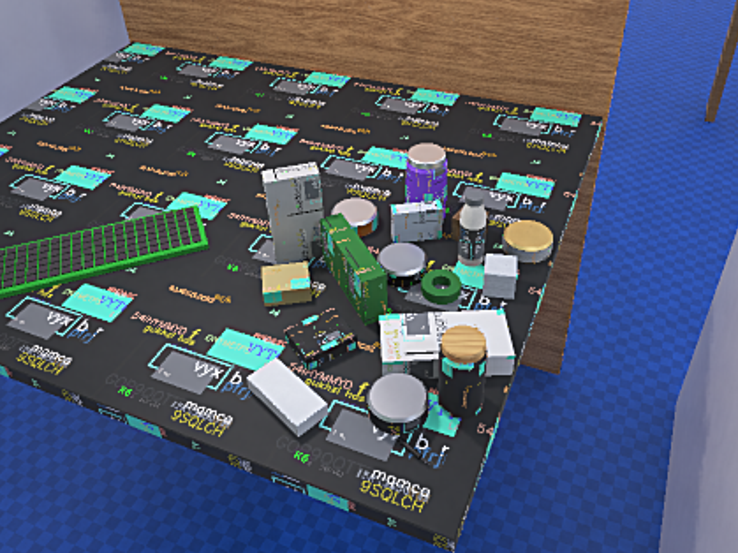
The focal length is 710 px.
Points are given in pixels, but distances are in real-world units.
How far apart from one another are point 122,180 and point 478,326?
83.8cm

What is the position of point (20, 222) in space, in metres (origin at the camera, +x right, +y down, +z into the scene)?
(-0.680, -0.104, 1.371)

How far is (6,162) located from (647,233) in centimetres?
215.8

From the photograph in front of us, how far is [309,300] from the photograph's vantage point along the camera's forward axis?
46.21 inches

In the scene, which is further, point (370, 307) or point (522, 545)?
point (522, 545)

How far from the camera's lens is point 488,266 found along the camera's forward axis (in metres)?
1.145

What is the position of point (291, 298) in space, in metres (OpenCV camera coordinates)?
(-0.127, 0.036, 1.166)

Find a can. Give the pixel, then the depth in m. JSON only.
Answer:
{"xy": [527, 242], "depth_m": 1.212}

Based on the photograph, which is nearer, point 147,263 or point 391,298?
point 391,298

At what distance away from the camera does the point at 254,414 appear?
1011 millimetres

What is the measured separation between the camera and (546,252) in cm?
121.6

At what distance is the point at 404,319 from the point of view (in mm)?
1078

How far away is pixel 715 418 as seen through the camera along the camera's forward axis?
139.5 cm

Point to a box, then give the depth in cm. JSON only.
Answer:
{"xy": [295, 212], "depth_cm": 118.3}

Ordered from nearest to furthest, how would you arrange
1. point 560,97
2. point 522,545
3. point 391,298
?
point 391,298 → point 560,97 → point 522,545

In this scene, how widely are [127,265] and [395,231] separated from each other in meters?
0.478

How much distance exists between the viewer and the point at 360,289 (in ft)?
3.580

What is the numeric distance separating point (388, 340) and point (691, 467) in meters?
0.894

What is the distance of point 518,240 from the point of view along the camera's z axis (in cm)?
121.7
